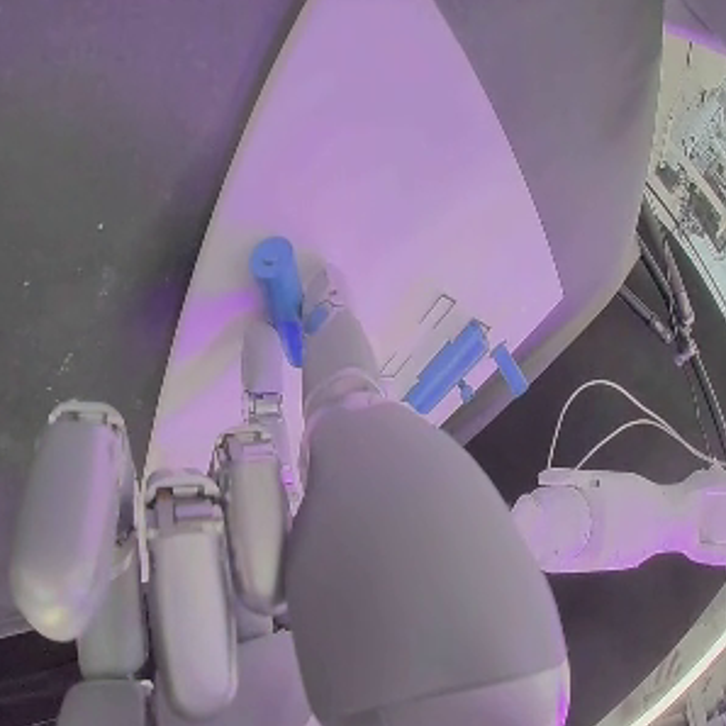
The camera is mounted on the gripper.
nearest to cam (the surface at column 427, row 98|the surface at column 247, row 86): the surface at column 247, row 86
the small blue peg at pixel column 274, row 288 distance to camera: 10.7 centimeters
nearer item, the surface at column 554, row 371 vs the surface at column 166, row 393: the surface at column 166, row 393
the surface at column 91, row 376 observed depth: 9.6 centimeters
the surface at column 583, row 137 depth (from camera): 16.9 centimeters
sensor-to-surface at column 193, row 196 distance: 8.5 centimeters
